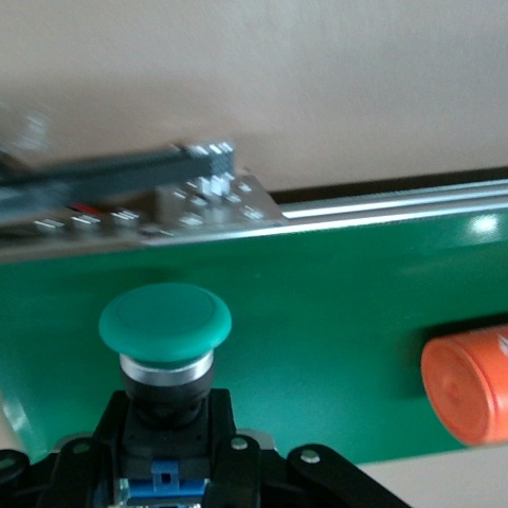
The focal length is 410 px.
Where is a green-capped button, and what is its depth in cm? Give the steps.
Position in the image: (170, 322)
Edge pixels: (100, 322), (230, 322)
Apparent size = 230 - 100 = 130 px
Actual size ~ 3.9 cm
Depth = focal length * actual size / apparent size = 410 * 3.9 / 130 = 12.3 cm
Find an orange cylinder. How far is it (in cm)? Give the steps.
Position in the image: (476, 373)
Edge pixels: (474, 332), (492, 442)
Apparent size = sqrt((492 - 474)**2 + (442 - 332)**2) = 111 px
Actual size ~ 4.6 cm
Depth = focal length * actual size / apparent size = 410 * 4.6 / 111 = 17.0 cm
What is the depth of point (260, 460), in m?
0.113
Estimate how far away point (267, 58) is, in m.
0.192
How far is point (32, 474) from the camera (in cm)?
11.1
